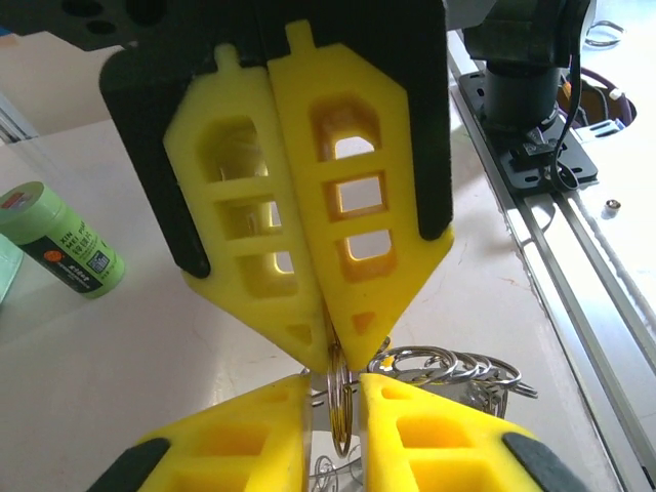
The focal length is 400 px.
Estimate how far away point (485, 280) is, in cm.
29.6
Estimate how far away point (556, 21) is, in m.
0.280
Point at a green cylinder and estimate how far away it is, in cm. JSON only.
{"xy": [37, 220], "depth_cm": 31.4}
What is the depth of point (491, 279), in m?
0.296
